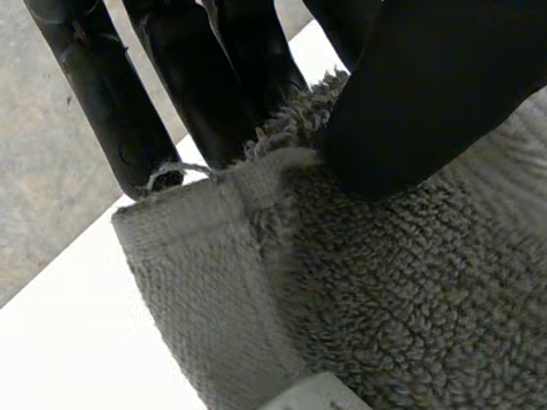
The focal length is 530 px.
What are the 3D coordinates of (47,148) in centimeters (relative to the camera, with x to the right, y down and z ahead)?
(-20.9, -5.3, 49.7)

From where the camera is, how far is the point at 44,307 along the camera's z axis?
413mm

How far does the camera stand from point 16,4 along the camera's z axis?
0.464 metres

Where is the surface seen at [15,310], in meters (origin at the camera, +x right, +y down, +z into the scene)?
(-0.219, 0.089, 0.460)

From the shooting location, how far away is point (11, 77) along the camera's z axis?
47.3cm

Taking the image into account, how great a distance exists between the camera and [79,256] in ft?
1.514

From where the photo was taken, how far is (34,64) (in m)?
0.479

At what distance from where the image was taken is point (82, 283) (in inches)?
15.99

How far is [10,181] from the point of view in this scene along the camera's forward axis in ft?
1.603

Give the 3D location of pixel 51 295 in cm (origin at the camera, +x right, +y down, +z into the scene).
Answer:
(-17.5, 7.2, 42.8)

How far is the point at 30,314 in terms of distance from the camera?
42.5 centimetres

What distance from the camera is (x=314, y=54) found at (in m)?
0.497

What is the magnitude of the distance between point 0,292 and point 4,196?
9.1 centimetres
